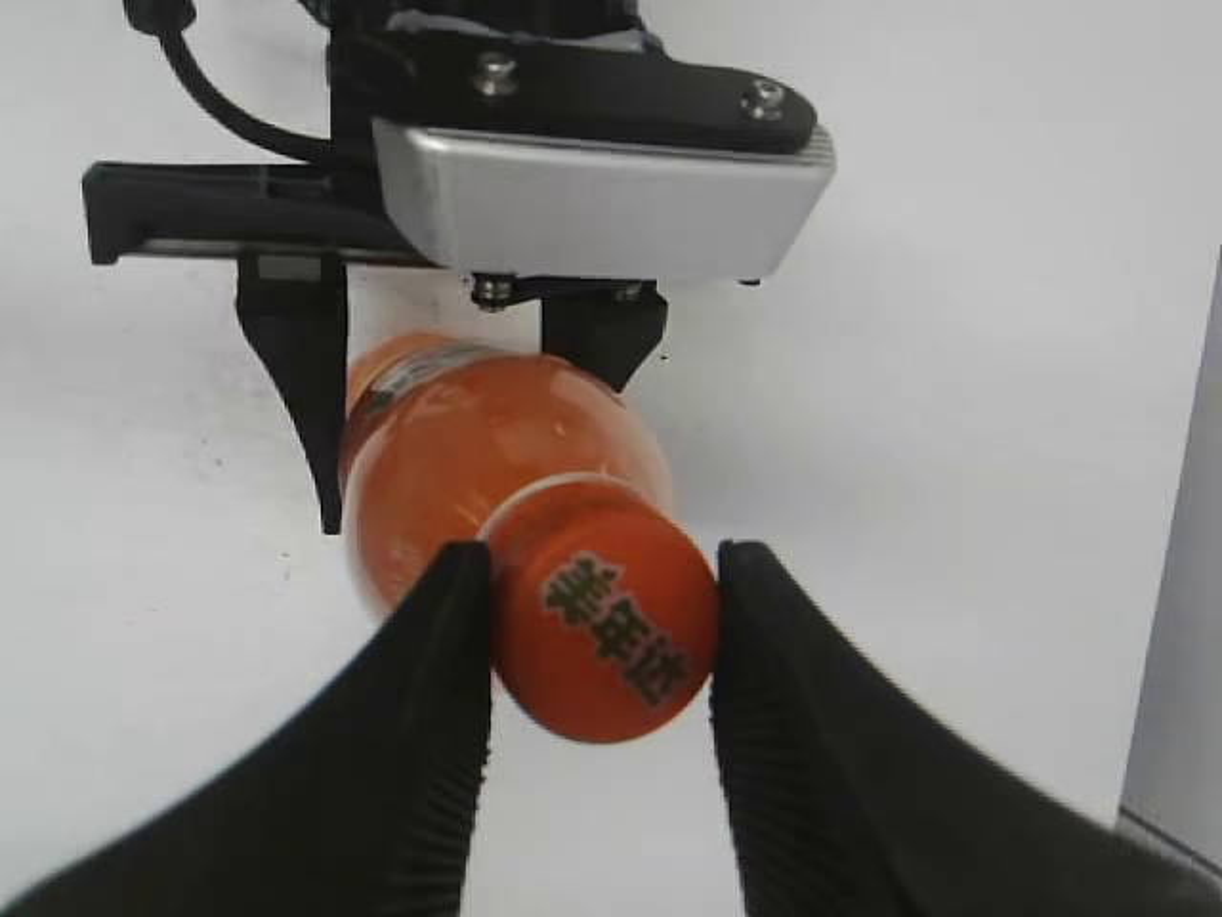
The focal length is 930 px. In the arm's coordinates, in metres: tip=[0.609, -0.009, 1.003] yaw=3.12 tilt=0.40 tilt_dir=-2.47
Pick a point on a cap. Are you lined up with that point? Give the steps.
Cap: at (608, 627)
Where the gripper would land: (606, 620)
Gap right in the picture ≈ -0.004 m
Gap up in the picture ≈ 0.004 m
Picture right, in the arm's axes = (cos(yaw), sin(yaw)) = (cos(3.12), sin(3.12)) = (-1.000, 0.022)
Picture up, in the arm's axes = (-sin(yaw), cos(yaw)) = (-0.022, -1.000)
Move = gap right × picture right + gap up × picture up = -0.004 × (-1.000, 0.022) + 0.004 × (-0.022, -1.000) = (0.004, -0.004) m
Goal = tip + move = (0.609, -0.009) + (0.004, -0.004) = (0.613, -0.013) m
Distance to move = √(0.004² + (-0.004)²) = 0.006 m
Lined up (within 0.02 m)? 0.006 < 0.02, so yes
